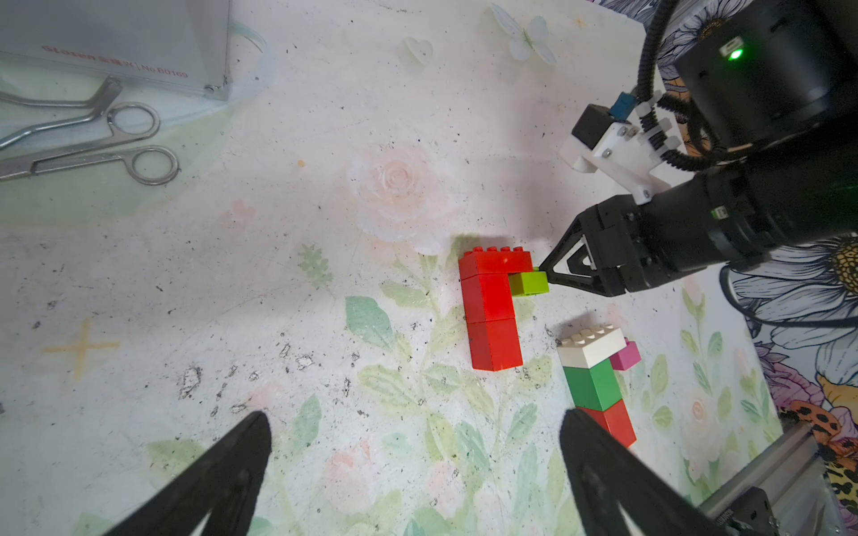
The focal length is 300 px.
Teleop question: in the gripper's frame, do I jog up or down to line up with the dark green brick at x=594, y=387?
Down
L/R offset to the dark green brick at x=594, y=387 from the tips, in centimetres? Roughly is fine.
17 centimetres to the right
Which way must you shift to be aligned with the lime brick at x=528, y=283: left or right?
Right
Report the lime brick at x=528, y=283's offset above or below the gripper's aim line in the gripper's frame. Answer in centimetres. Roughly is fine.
6 centimetres down
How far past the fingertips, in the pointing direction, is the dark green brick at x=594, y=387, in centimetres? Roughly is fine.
Approximately 14 centimetres
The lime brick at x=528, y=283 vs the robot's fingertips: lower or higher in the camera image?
Higher
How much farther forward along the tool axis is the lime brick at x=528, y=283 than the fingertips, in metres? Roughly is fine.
Approximately 0.18 metres
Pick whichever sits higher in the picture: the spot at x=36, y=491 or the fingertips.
The fingertips
